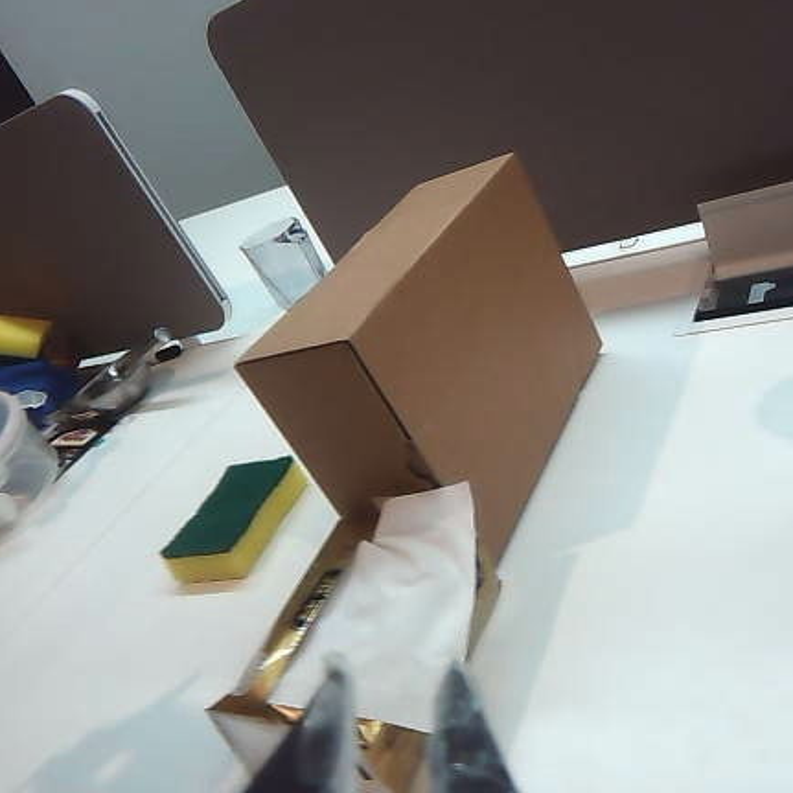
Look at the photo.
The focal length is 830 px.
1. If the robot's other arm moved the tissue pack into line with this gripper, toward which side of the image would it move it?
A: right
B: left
A: right
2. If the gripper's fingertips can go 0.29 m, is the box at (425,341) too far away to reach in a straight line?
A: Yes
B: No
A: Yes
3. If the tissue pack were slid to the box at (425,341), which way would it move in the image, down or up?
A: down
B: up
B: up
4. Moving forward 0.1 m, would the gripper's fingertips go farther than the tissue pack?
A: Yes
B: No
B: No
